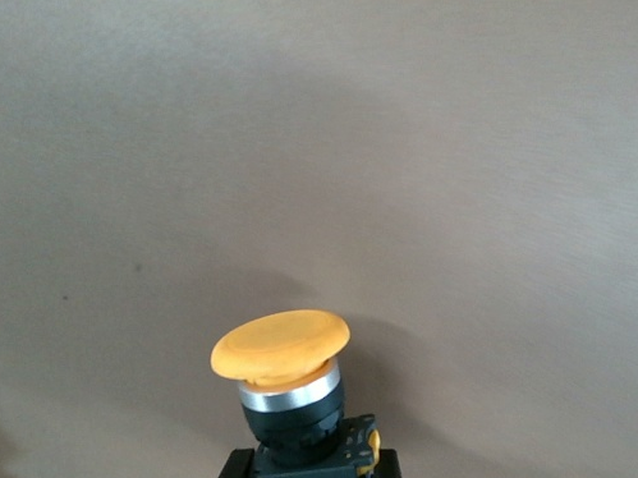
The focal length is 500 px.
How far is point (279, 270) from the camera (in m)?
0.170
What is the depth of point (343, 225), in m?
0.163
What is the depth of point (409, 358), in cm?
17.3
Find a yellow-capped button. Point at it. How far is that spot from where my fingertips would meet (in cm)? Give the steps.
Where the fingertips would meet: at (314, 477), depth ≈ 16.4 cm
Yellow-capped button: at (278, 352), depth ≈ 12.7 cm
Ahead = object depth − fingertip depth = 12.7 − 16.4 = -3.7 cm
Right of the fingertips ≈ -0.7 cm
Down from the fingertips ≈ -4.6 cm
Total distance = √(ahead² + right² + down²) = √((-3.7)² + (-0.7)² + (-4.6)²) = 5.9 cm
